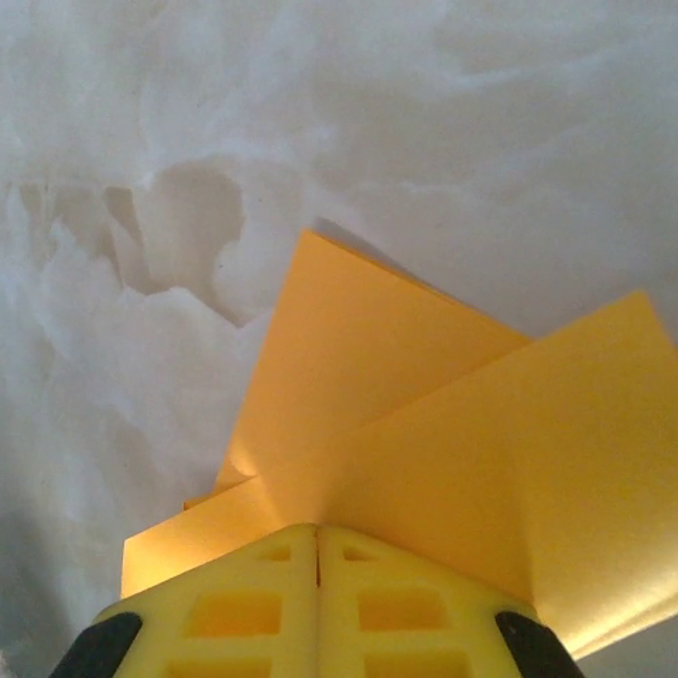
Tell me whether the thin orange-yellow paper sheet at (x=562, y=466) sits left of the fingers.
no
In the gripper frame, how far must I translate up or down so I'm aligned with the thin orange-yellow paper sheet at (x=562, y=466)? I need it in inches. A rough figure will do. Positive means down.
-1
